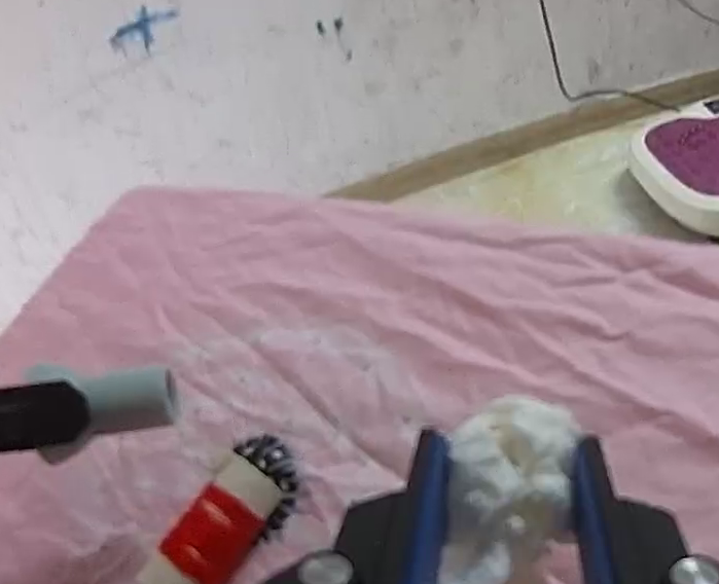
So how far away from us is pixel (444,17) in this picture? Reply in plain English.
Maybe 1.28m.
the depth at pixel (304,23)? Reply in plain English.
Maybe 1.25m.
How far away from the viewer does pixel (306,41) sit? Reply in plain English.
The depth is 1.28m.
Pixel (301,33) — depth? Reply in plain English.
About 1.26m from the camera.
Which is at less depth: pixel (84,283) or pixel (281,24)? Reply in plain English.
Pixel (84,283) is closest.
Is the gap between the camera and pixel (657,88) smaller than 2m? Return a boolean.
true
